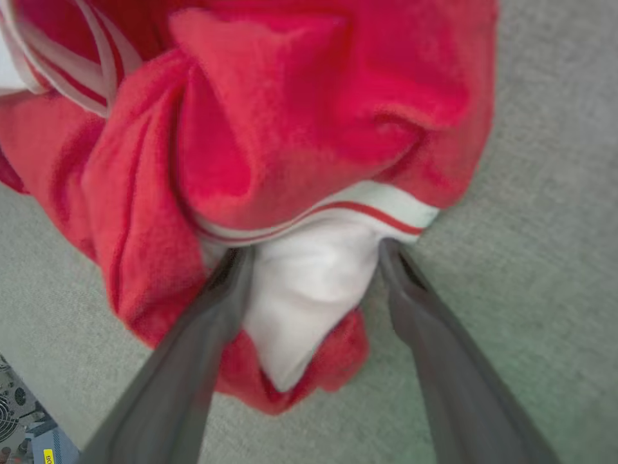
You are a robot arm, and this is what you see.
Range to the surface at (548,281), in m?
0.088 metres
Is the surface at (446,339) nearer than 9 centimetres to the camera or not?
Yes
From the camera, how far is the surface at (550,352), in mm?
87 millimetres
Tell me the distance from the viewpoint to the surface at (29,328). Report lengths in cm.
15.0 centimetres
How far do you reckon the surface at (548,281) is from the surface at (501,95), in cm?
5.7 centimetres
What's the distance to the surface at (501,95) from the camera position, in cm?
9.2 centimetres
